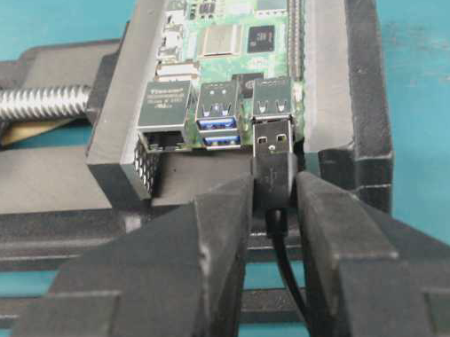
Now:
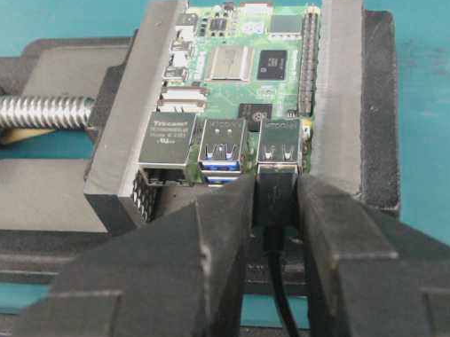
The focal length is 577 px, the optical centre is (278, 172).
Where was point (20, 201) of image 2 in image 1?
[25, 187]
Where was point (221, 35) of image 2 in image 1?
[210, 17]
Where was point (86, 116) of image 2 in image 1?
[84, 102]
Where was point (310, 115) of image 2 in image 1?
[300, 79]
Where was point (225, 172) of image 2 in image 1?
[223, 130]
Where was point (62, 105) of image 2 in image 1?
[61, 93]
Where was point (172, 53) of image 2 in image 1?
[164, 36]
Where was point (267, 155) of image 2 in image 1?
[261, 109]
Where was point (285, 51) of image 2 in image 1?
[272, 26]
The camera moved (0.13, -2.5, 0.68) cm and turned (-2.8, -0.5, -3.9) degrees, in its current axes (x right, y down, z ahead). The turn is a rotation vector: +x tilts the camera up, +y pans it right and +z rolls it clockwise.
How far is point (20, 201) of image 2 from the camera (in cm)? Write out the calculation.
Match in image 1: (25, 187)
Lens distortion: small
Corrected for the turn = (25, 187) rotated by (2.8, 0.5, 3.9) degrees = (31, 142)
Parallax in y = 142 − 201 = -59 px
Pixels from centre = 142 − 172 = -30 px
Depth = (focal length × move down − pixels from centre × move ahead) / parallax = (577 × (-2.5) − (-30) × 0.68) / (-59) = (-1442.5 − (-20.4)) / (-59) = -1422.1 / (-59) = 24.1 cm
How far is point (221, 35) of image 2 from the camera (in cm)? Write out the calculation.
Match in image 1: (210, 17)
Lens distortion: small
Corrected for the turn = (210, 17) rotated by (2.8, 0.5, 3.9) degrees = (226, -18)
Parallax in y = -18 − 35 = -53 px
Pixels from centre = -18 − 172 = -190 px
Depth = (focal length × move down − pixels from centre × move ahead) / parallax = (577 × (-2.5) − (-190) × 0.68) / (-53) = (-1442.5 − (-129.2)) / (-53) = -1313.3 / (-53) = 24.8 cm
